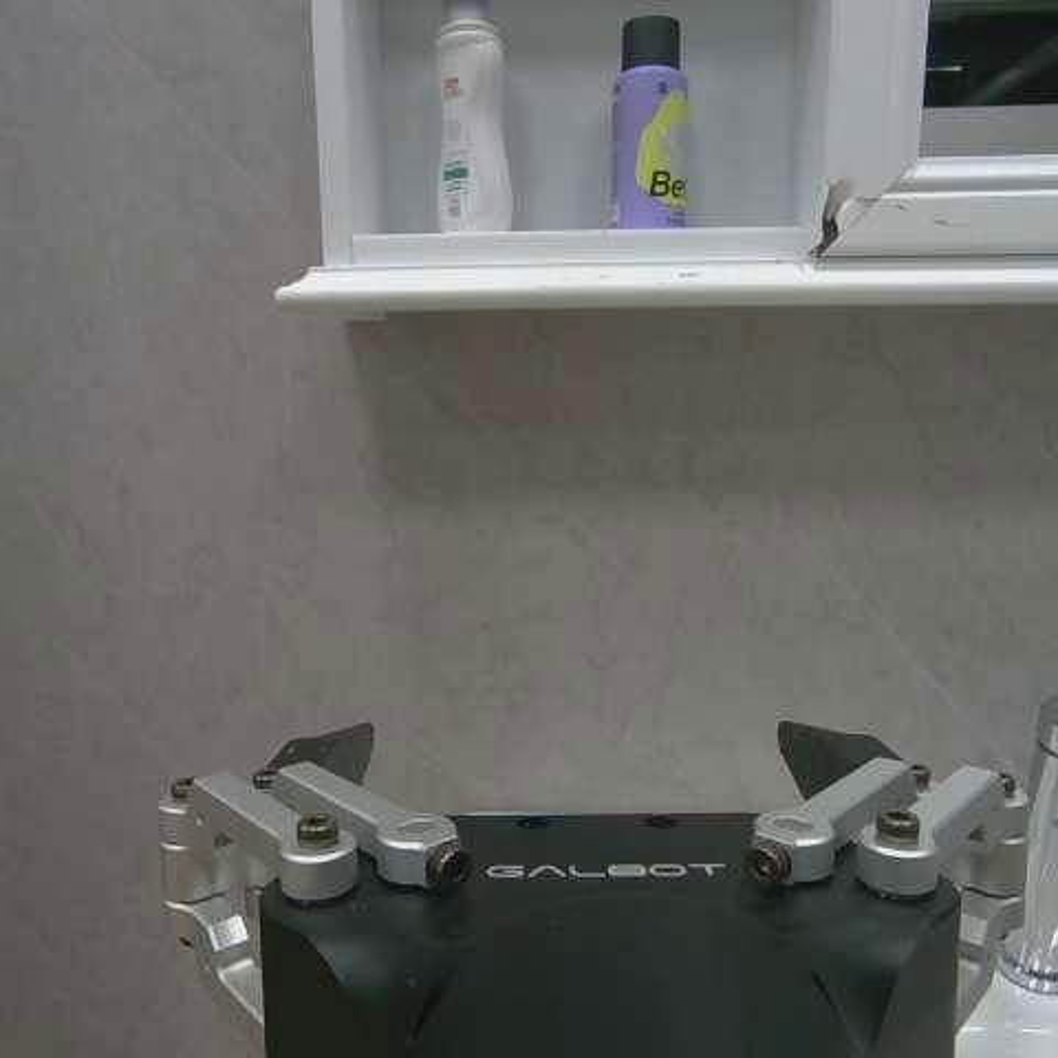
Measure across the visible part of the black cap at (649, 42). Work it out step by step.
Actual size ≈ 3.1 cm
Edges: (624, 42), (679, 42)
Apparent size = 679 - 624 = 55 px
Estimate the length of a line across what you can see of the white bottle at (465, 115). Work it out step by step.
Actual size ≈ 3.5 cm
Edges: (444, 115), (503, 115)
Apparent size = 503 - 444 = 59 px
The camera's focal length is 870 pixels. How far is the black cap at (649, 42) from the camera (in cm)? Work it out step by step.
Distance = focal length × actual size / apparent size = 870 × 3.1 / 55 = 49.0 cm
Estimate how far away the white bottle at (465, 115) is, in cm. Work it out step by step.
Distance = focal length × actual size / apparent size = 870 × 3.5 / 59 = 51.6 cm
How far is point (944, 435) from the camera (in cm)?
58.3
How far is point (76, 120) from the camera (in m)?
0.60
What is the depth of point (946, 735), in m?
0.62
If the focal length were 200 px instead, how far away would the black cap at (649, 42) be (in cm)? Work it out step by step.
Distance = focal length × actual size / apparent size = 200 × 3.1 / 55 = 11.3 cm
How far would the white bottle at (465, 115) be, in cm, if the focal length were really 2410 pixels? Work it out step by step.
Distance = focal length × actual size / apparent size = 2410 × 3.5 / 59 = 143.0 cm
